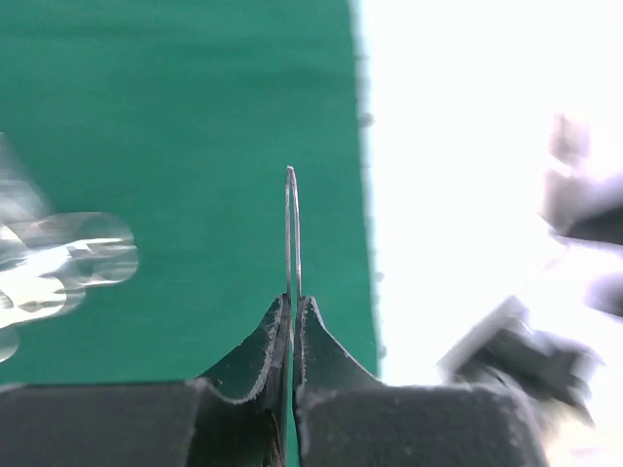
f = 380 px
Weighing point (531, 236) against point (489, 198) for camera distance, the nearer is point (489, 198).
The camera is separated from point (334, 297) by 35.0 cm.
Seen from the camera, point (359, 97) lies further off than point (256, 29) by about 7.5 cm.
